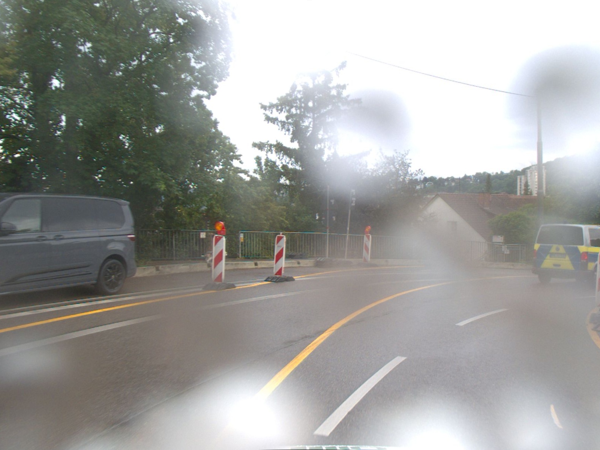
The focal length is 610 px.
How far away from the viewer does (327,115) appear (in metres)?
35.4

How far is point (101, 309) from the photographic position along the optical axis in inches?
407

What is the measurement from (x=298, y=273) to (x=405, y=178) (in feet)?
39.5

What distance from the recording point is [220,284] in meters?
13.8

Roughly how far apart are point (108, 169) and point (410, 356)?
1229 cm

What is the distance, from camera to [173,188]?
17.1 m

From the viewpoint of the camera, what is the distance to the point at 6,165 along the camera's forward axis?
20.6 metres

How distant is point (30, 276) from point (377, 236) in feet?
63.0

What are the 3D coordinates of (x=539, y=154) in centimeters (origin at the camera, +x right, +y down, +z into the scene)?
(1304, -365, 3275)

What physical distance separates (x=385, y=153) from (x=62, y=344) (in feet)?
74.3

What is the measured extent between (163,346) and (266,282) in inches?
317

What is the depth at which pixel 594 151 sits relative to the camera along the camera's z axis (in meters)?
38.2

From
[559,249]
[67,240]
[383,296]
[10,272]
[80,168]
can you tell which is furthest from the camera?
[559,249]

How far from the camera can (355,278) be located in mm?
17882

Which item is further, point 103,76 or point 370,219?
point 370,219

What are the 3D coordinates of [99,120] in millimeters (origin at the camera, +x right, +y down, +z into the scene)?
(-4990, -2487, 15158)

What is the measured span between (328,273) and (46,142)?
9276 millimetres

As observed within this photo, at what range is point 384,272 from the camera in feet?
67.4

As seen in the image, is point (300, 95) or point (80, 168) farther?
point (300, 95)

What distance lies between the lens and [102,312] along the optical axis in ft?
32.9

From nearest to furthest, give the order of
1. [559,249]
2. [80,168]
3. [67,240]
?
[67,240]
[80,168]
[559,249]

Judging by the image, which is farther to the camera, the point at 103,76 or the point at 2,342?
the point at 103,76

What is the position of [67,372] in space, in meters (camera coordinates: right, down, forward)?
(-2.37, 1.44, 6.22)
